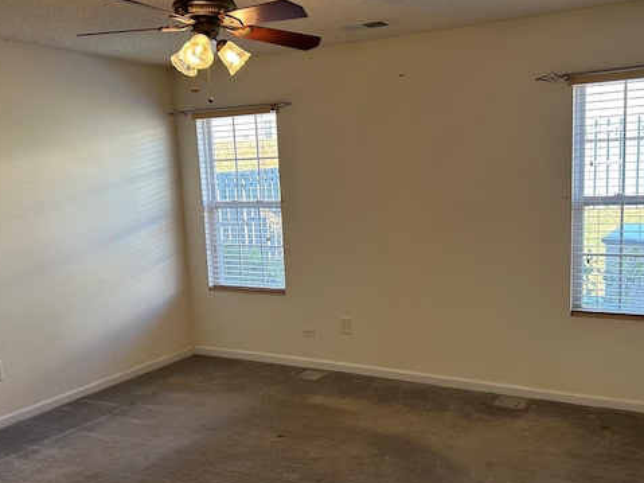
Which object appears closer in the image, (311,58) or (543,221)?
(543,221)

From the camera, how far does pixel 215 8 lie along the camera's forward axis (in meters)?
2.44

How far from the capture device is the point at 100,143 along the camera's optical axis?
455 cm

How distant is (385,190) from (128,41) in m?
1.95

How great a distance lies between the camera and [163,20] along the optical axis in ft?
11.6

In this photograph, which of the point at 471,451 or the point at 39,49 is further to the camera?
the point at 39,49

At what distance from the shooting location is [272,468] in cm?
312

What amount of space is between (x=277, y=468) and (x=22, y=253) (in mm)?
2228

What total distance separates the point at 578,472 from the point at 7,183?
3735mm

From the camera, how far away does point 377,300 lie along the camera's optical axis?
4.44 meters

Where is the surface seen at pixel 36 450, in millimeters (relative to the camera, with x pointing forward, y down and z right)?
(3537, 1202, -1637)

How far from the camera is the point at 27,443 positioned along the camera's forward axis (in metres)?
3.65

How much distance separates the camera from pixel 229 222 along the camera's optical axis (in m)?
5.10

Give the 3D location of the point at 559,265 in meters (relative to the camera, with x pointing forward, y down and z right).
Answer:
(3.72, 0.15, 1.49)

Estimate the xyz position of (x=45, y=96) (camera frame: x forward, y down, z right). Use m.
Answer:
(4.19, -0.96, -1.84)

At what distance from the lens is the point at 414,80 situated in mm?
4095

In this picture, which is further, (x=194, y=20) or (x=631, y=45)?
(x=631, y=45)

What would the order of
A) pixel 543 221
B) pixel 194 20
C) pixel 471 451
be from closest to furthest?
pixel 194 20 < pixel 471 451 < pixel 543 221

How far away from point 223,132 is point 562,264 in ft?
9.27

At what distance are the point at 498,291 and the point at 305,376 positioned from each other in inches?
63.2

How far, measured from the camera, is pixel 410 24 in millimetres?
3819

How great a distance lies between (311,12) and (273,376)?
2619 millimetres

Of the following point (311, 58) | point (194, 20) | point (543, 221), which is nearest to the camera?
point (194, 20)
